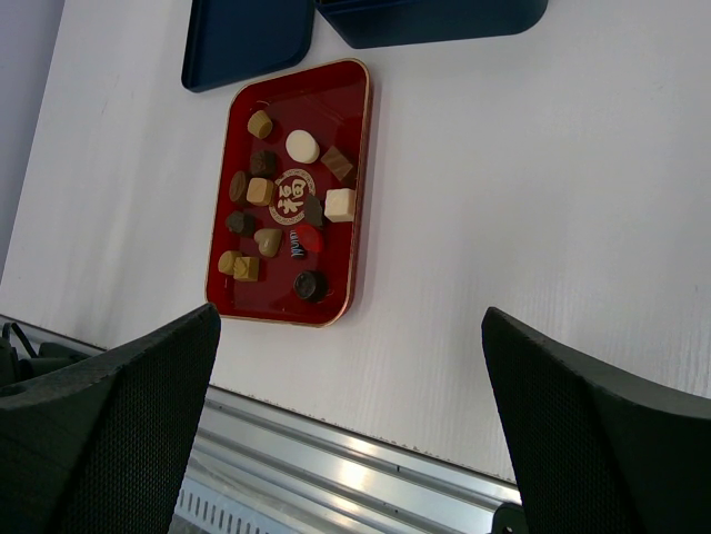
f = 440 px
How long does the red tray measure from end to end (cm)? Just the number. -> 23.8
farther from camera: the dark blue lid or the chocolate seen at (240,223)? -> dark blue lid
